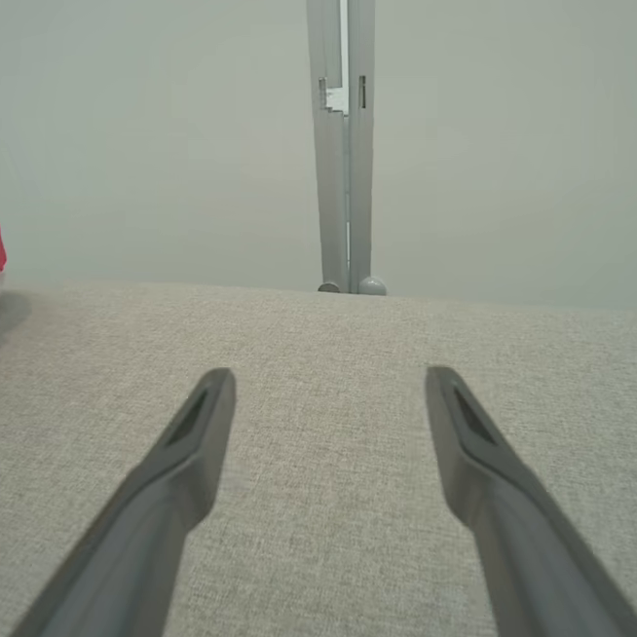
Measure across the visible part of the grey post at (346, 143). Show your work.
Physical size ~ 7.5 cm
Opposite edges: (315, 145), (373, 143)
Apparent size = sqrt((373 - 315)**2 + (145 - 143)**2) = 58 px
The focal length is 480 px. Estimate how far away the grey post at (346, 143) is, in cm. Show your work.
Depth = focal length * physical size / apparent size = 480 * 7.5 / 58 = 62.1 cm
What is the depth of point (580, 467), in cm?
21.3
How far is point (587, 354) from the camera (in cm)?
29.3
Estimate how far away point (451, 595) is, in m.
0.166
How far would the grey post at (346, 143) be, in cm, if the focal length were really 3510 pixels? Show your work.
Depth = focal length * physical size / apparent size = 3510 * 7.5 / 58 = 453.9 cm
